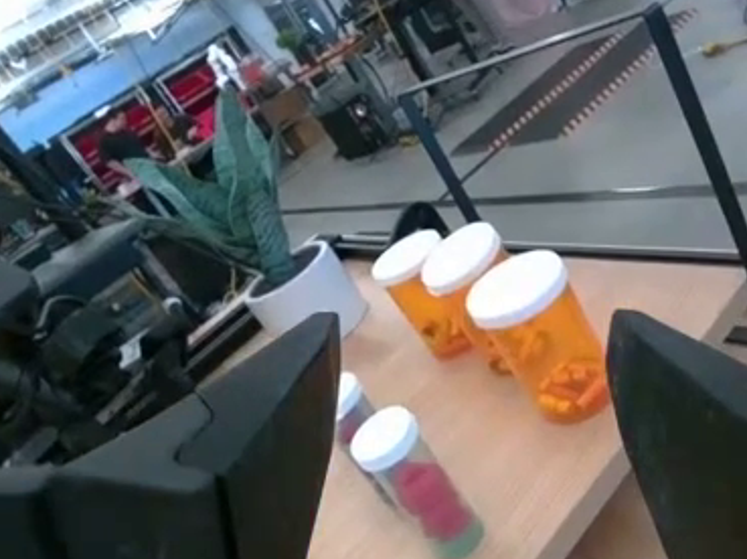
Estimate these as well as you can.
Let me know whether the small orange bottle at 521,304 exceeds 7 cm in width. No
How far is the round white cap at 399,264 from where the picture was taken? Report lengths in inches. Roughly 14.9 in.
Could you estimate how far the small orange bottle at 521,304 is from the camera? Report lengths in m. 0.269 m, roughly.
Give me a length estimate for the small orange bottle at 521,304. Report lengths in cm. 7.7 cm.
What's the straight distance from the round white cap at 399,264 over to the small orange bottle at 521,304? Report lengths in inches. About 4.8 in, straight-line.
